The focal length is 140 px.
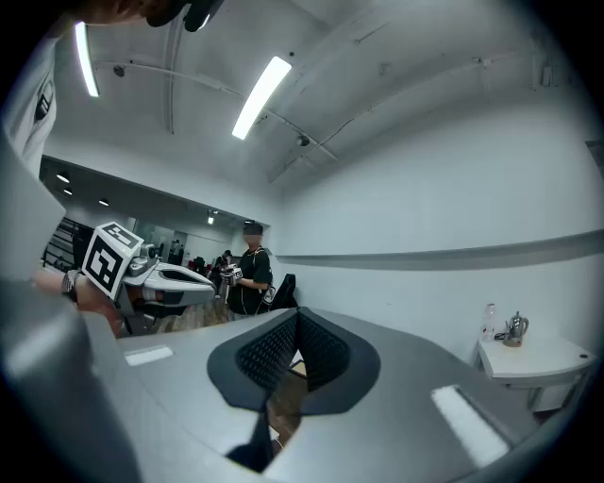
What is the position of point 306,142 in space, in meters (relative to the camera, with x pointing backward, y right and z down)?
(-1.662, 0.050, -1.264)

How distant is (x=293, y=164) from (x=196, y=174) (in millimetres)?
1877

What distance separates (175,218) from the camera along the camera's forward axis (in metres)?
4.749

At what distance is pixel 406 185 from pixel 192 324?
3.511 m

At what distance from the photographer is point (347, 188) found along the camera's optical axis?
1831mm

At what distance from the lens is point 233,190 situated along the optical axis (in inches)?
105.91

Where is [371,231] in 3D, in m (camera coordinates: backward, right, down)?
(-1.425, 0.731, -0.081)

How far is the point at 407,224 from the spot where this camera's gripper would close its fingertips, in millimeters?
1424

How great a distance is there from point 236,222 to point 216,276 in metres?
2.484

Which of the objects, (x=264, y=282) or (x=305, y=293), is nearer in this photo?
(x=264, y=282)

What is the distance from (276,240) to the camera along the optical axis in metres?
3.146

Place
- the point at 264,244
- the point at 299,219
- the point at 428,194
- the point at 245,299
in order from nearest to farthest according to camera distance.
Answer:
the point at 428,194 < the point at 245,299 < the point at 299,219 < the point at 264,244

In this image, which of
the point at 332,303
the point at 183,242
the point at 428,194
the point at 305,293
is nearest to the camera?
the point at 428,194

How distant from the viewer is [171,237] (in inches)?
187.38

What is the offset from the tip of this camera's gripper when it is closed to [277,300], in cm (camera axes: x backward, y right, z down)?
(-191.5, -36.0, 86.7)

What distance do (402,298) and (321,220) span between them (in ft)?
4.783

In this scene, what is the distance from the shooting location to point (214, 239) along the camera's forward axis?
18.426 feet

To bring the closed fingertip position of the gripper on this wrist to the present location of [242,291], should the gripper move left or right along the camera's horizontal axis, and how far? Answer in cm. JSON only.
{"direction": "left", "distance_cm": 61.7}

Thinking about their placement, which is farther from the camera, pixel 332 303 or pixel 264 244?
pixel 264 244

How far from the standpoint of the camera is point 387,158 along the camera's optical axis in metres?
1.416

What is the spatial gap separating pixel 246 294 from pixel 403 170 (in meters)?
2.098

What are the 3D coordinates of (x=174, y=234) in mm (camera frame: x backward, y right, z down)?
(-4819, -5415, -201)

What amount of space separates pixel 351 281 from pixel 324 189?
58.17 inches

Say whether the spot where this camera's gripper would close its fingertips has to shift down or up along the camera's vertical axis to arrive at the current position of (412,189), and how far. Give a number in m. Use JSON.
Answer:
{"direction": "up", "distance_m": 0.539}

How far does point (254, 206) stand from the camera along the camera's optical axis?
2961mm

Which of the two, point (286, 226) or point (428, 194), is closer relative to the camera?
point (428, 194)

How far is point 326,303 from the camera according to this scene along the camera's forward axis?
1.842 m
